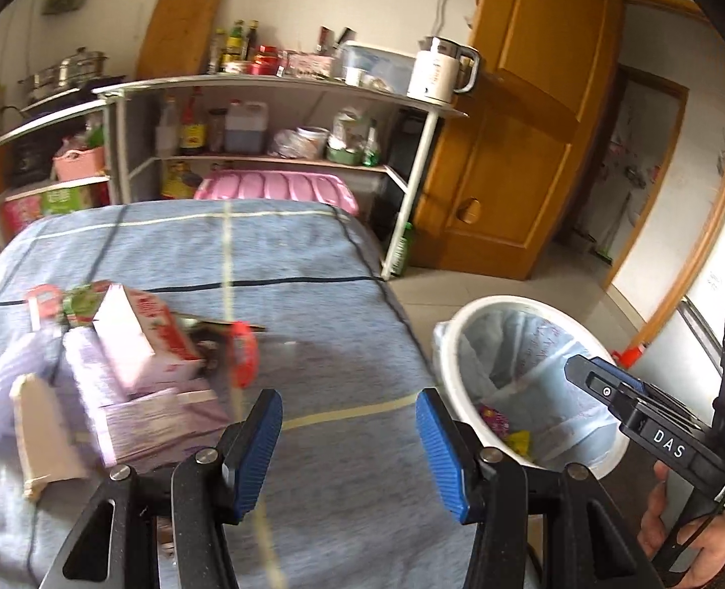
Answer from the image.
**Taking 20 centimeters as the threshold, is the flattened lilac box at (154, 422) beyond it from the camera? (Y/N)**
N

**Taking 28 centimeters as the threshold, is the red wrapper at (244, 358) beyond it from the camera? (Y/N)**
N

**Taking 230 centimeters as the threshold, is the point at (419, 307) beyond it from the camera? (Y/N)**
N

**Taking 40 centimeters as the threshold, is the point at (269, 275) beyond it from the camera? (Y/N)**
N

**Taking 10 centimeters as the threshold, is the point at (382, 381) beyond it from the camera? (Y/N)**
Y

